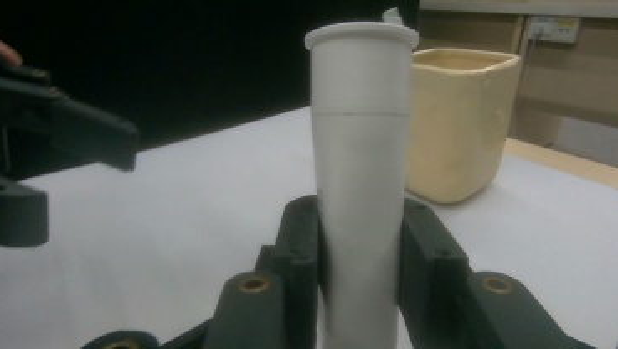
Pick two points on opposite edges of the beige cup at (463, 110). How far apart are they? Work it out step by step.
Real size: about 13.1 cm
Edge pixels: (457, 200), (468, 51)
Apparent size = sqrt((468 - 457)^2 + (200 - 51)^2) = 149 px
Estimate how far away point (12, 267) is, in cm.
26.5
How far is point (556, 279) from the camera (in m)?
0.231
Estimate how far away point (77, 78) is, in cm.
43.5
